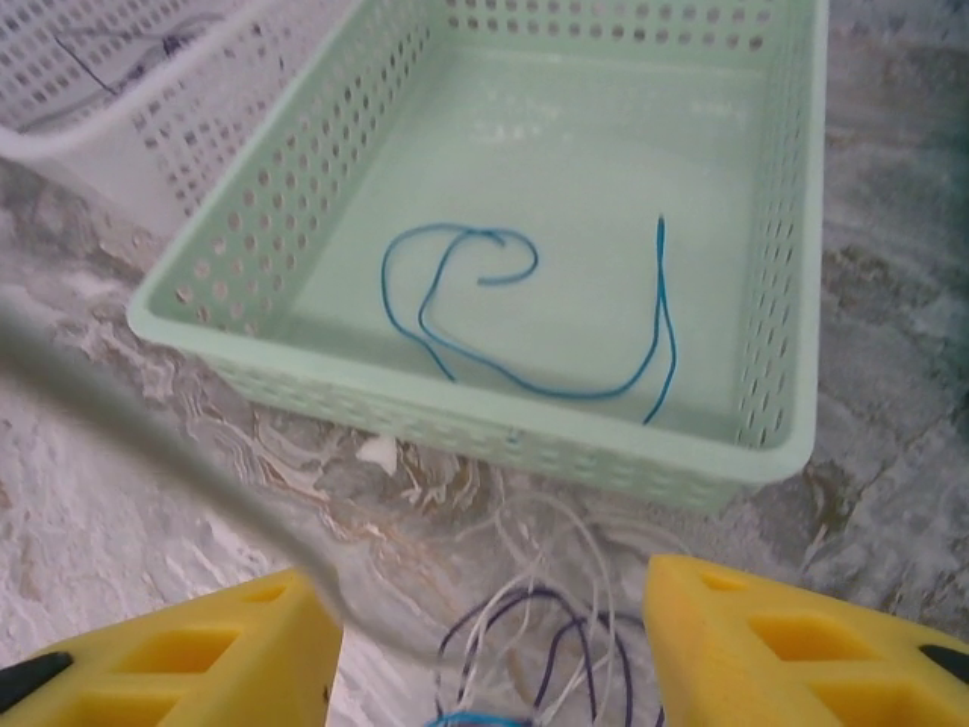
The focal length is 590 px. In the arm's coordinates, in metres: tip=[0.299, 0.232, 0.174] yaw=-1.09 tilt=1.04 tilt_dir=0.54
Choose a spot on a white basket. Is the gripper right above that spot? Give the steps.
White basket: at (143, 150)
Going straight down, the gripper lands at: (539, 688)
Error right in the picture: about -0.178 m
Error up in the picture: about 0.233 m
Picture right, in the arm's axes = (cos(yaw), sin(yaw)) = (cos(-1.09), sin(-1.09)) = (0.462, -0.887)
Picture up, in the arm's axes = (-sin(yaw), cos(yaw)) = (0.887, 0.462)
Move = error right * picture right + error up * picture up = -0.178 * (0.462, -0.887) + 0.233 * (0.887, 0.462) = (0.124, 0.266) m
Target = tip + move = (0.299, 0.232) + (0.124, 0.266) = (0.423, 0.498) m
Distance to move = sqrt(0.124^2 + 0.266^2) = 0.293 m
Lined up (within 0.02 m)? 0.293 >= 0.02, so no
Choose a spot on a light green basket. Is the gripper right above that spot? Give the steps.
Light green basket: at (563, 121)
Going straight down, the gripper lands at: (539, 688)
Error right in the picture: about 0.039 m
Error up in the picture: about 0.325 m
Picture right, in the arm's axes = (cos(yaw), sin(yaw)) = (cos(-1.09), sin(-1.09)) = (0.462, -0.887)
Picture up, in the arm's axes = (-sin(yaw), cos(yaw)) = (0.887, 0.462)
Move = error right * picture right + error up * picture up = 0.039 * (0.462, -0.887) + 0.325 * (0.887, 0.462) = (0.306, 0.116) m
Target = tip + move = (0.299, 0.232) + (0.306, 0.116) = (0.605, 0.348) m
Distance to move = sqrt(0.306^2 + 0.116^2) = 0.327 m
Lined up (within 0.02 m)? 0.327 >= 0.02, so no
